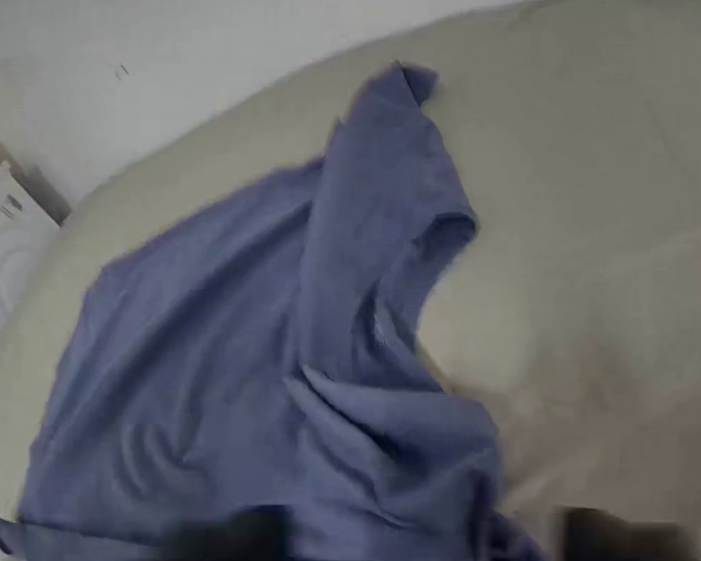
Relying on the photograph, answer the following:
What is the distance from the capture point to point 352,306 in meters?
0.241

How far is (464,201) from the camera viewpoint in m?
0.272

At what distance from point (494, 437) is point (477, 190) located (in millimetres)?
188

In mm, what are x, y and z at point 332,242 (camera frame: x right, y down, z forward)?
(-13, -26, 275)

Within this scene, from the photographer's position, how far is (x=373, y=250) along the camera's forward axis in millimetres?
266

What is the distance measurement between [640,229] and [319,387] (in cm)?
21.2

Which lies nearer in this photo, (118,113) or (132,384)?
(132,384)

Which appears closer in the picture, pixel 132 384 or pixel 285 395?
pixel 285 395

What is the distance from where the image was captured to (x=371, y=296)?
0.247 metres

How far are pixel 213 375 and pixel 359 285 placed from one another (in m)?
0.130

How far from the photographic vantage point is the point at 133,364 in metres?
0.338

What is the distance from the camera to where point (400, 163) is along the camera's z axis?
32.2 cm

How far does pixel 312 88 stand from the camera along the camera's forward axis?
0.677 meters

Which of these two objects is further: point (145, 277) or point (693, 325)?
point (145, 277)

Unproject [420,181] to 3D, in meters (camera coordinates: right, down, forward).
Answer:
(0.052, -0.077, 0.300)

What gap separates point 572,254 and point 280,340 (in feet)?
0.638

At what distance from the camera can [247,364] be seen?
270 mm

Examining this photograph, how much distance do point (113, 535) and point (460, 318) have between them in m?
0.302

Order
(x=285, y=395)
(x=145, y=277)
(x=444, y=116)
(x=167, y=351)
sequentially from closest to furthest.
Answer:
(x=285, y=395) → (x=167, y=351) → (x=444, y=116) → (x=145, y=277)

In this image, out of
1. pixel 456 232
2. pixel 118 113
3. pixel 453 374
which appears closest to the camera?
pixel 453 374

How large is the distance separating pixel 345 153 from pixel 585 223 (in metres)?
0.205

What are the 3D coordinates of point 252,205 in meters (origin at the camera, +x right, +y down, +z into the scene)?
(-0.102, -0.077, 0.404)

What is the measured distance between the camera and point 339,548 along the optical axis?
0.161 m
